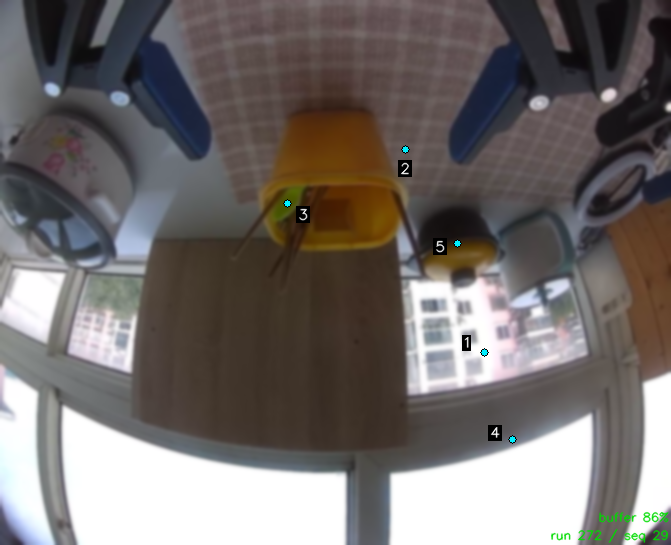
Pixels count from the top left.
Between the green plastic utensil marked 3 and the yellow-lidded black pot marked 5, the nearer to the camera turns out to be the green plastic utensil.
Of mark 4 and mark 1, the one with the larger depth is mark 1.
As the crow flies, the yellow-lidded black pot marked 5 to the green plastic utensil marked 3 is 31.0 centimeters.
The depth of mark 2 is 37.2 centimeters.
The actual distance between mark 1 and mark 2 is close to 51.6 centimeters.
